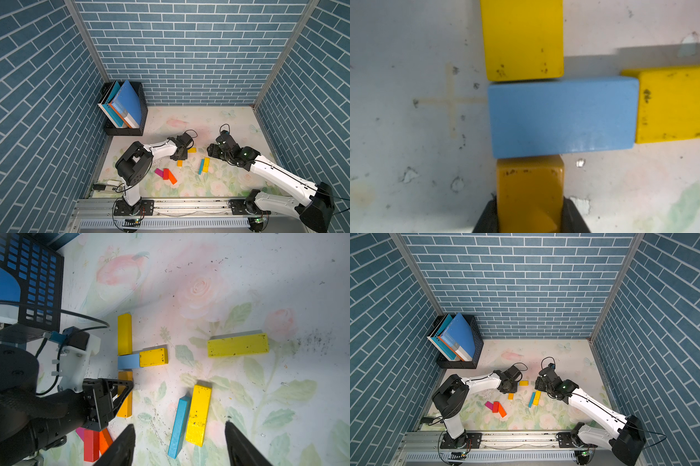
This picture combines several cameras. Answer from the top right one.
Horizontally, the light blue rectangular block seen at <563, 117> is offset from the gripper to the right.
